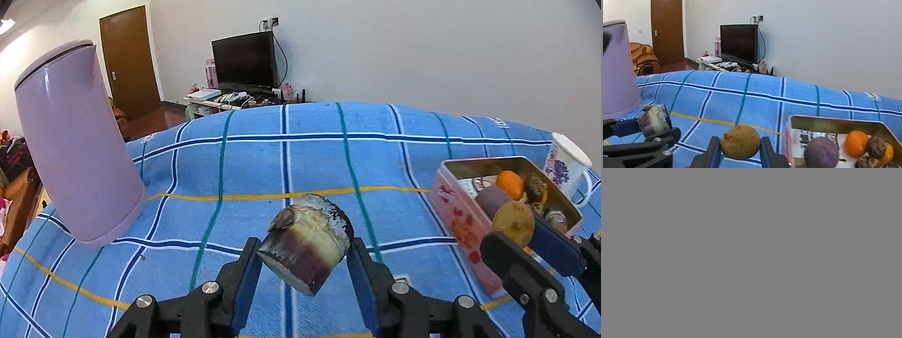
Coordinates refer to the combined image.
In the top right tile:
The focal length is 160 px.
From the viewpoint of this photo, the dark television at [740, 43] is 189 cm away.
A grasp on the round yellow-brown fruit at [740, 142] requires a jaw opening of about 3 cm.
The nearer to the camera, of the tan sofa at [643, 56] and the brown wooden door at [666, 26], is the tan sofa.
